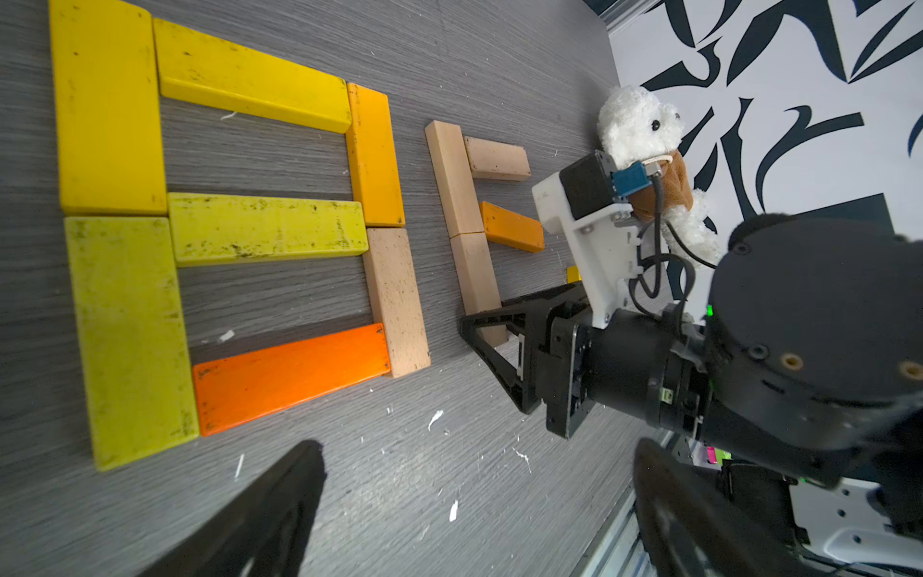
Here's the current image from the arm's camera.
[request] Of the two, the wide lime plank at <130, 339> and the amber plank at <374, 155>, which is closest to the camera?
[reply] The wide lime plank
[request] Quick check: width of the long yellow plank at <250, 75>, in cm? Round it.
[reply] Roughly 3 cm
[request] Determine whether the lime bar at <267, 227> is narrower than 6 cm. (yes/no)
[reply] Yes
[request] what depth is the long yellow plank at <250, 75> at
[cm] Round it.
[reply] Roughly 17 cm
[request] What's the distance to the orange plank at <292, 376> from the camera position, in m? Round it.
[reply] Roughly 0.16 m
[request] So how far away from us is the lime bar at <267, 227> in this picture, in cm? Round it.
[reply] Roughly 16 cm
